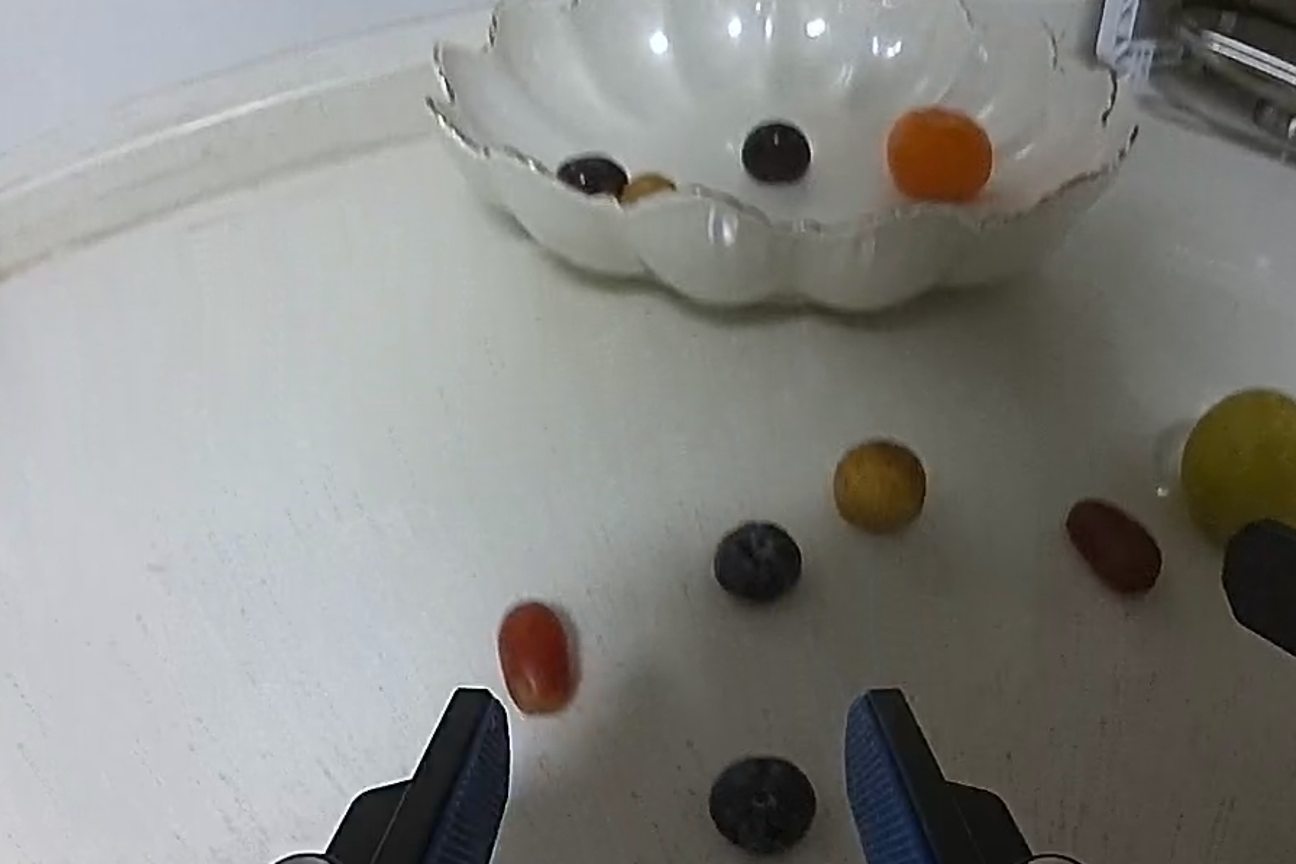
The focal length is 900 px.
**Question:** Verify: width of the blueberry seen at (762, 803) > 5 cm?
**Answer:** No.

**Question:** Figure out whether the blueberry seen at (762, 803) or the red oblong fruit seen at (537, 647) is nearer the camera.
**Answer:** The blueberry.

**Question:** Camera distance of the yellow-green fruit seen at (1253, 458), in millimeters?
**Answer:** Roughly 216 mm.

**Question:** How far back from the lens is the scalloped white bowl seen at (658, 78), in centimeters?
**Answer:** Roughly 41.9 cm.

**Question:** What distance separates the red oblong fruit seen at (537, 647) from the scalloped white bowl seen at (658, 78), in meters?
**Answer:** Roughly 0.323 m.

